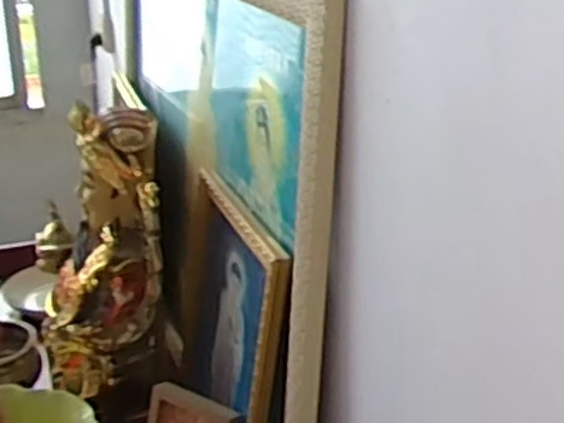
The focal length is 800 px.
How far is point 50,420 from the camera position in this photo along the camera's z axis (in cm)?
102.5

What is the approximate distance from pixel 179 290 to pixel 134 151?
29.5cm

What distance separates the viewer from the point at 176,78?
4.906 ft

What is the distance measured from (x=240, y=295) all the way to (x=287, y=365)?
157 millimetres

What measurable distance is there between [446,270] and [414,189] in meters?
0.067

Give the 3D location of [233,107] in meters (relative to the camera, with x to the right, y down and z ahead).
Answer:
(-0.062, -0.134, 1.035)

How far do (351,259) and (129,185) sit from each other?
0.404 meters

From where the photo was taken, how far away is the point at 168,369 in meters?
1.143

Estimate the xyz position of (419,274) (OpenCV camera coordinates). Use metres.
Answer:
(0.111, 0.051, 0.653)

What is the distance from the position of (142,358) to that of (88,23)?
1.441m

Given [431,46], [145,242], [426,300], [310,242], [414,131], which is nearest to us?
[431,46]

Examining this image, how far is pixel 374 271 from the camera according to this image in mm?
710

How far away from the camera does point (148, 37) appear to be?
56.17 inches

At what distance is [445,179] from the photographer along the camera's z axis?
1.902 feet

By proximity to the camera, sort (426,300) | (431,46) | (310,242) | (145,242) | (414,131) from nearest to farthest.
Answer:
(431,46), (414,131), (426,300), (310,242), (145,242)

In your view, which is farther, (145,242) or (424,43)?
(145,242)

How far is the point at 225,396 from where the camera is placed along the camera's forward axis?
1.015 metres

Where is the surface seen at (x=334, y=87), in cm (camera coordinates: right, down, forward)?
(4.5, -10.6, 68.9)

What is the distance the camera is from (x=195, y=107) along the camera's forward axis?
121.4 cm

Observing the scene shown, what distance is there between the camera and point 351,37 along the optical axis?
26.08 inches

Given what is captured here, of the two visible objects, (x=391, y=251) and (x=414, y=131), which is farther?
(x=391, y=251)

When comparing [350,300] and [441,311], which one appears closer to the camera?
[441,311]

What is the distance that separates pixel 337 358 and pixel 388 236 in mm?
166
